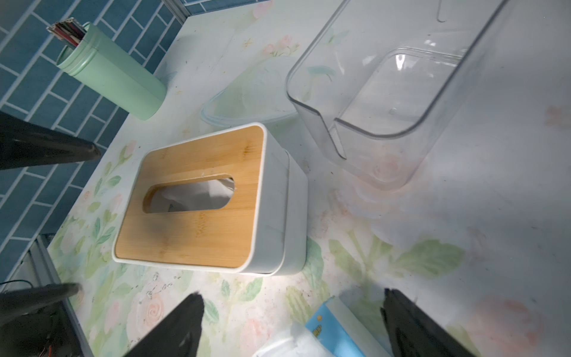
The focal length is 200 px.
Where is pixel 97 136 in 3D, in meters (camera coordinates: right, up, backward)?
(-0.555, 0.132, -0.582)

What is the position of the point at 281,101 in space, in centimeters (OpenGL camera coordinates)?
(-1.0, 12.9, -33.3)

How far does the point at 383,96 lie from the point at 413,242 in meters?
0.171

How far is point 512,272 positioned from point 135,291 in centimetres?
47.1

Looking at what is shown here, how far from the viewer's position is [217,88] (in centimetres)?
42.5

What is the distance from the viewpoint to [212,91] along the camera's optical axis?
43.0 centimetres

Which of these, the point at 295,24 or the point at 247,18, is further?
the point at 247,18

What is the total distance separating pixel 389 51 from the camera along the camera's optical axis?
0.278 metres

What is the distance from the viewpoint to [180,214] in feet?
0.608

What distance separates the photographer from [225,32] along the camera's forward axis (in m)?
0.497

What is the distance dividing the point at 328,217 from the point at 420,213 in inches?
3.63

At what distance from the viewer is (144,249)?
0.620 ft

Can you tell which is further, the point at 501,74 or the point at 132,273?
the point at 132,273

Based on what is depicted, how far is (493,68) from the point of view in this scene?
8.58 inches

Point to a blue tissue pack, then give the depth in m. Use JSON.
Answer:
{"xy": [335, 335], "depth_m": 0.140}

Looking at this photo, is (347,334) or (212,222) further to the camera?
(212,222)

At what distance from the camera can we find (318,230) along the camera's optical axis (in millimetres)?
235

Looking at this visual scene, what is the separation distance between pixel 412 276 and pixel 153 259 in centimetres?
23.8
